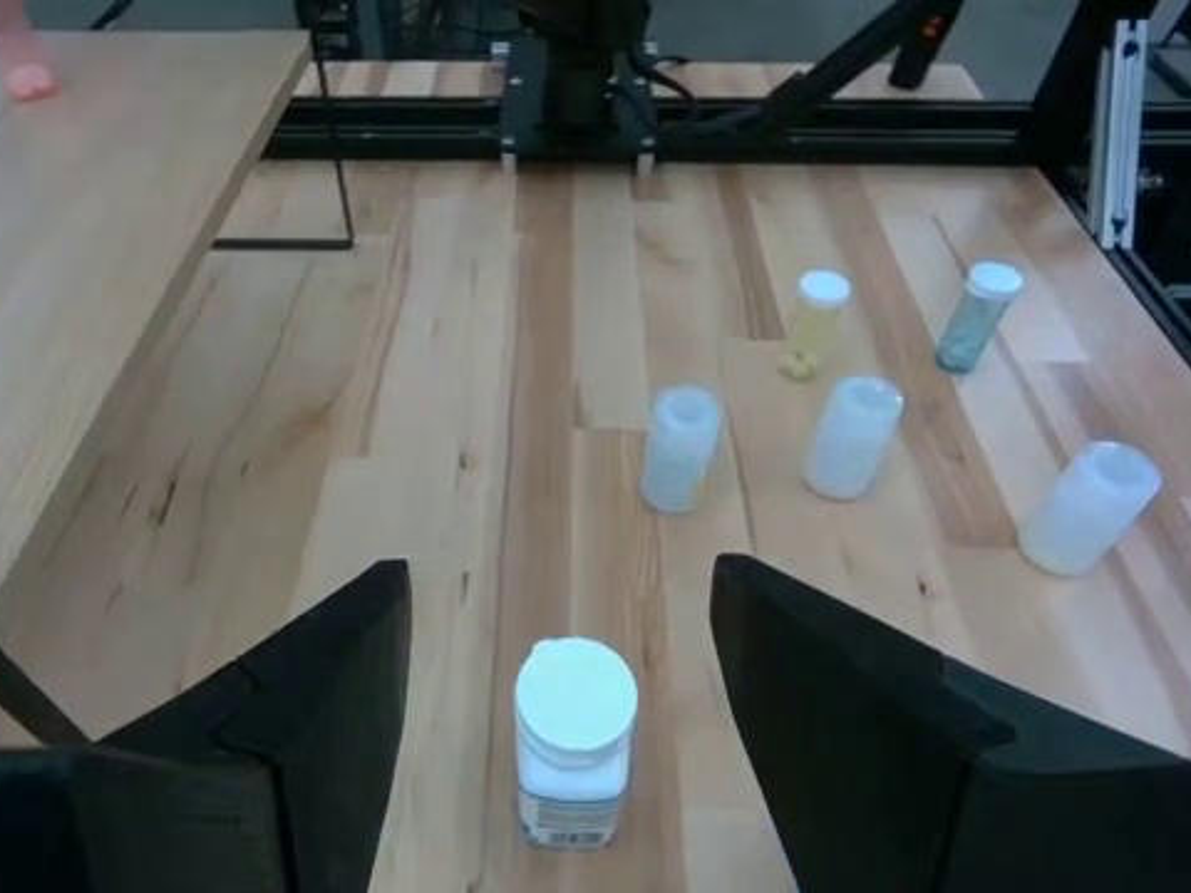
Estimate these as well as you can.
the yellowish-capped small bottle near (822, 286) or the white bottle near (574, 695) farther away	The yellowish-capped small bottle
